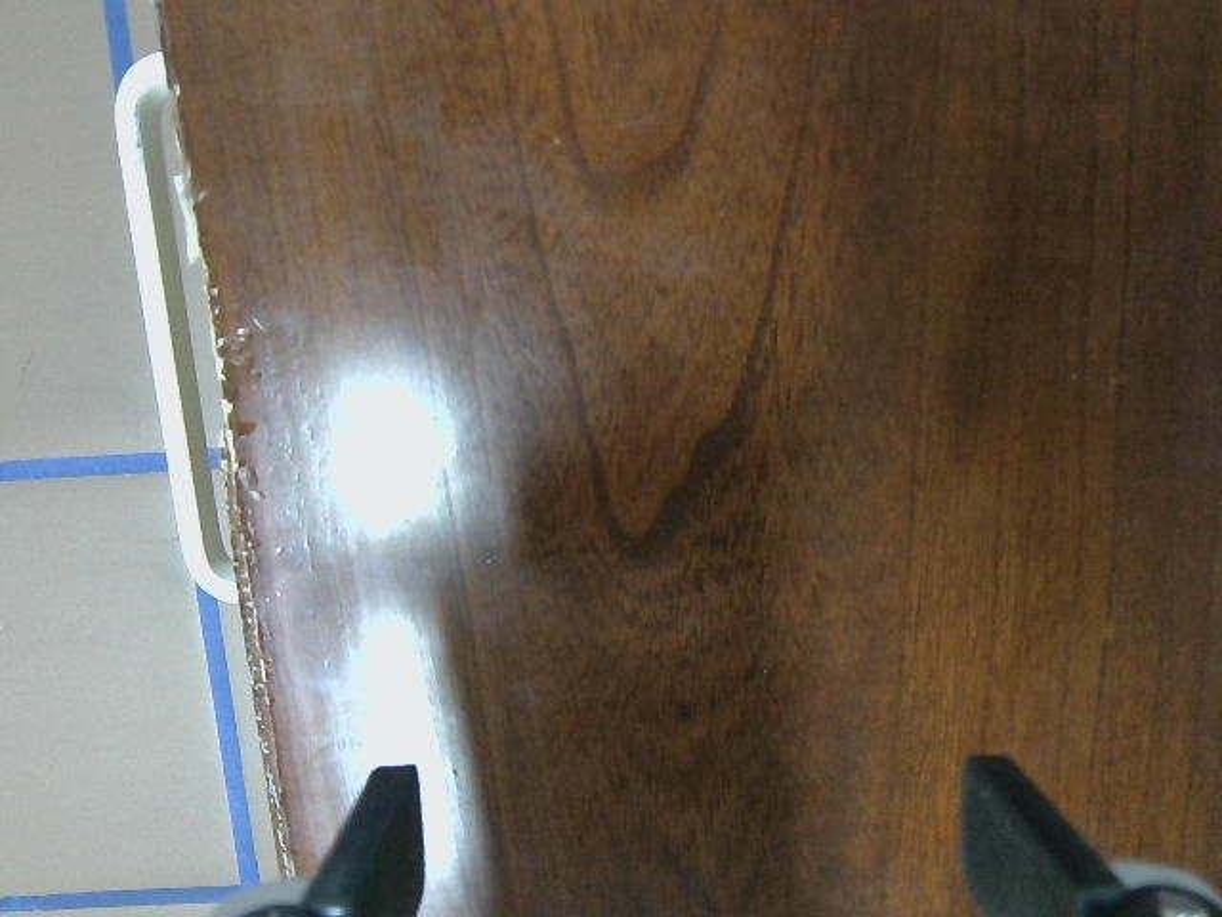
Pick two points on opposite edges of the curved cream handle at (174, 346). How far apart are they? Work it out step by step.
Real span ≈ 16.0 cm
Edge pixels: (137, 62), (206, 590)
Apparent span = √((206 − 137)² + (590 − 62)²) = 532 px
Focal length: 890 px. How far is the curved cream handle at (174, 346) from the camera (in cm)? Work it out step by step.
Distance from the camera = focal length × real span ÷ apparent span = 890 × 16.0 ÷ 532 = 26.8 cm
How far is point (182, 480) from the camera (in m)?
0.28
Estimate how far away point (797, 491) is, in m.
0.22
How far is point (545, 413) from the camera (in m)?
0.22
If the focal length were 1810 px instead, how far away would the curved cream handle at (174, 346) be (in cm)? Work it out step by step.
Distance from the camera = focal length × real span ÷ apparent span = 1810 × 16.0 ÷ 532 = 54.4 cm
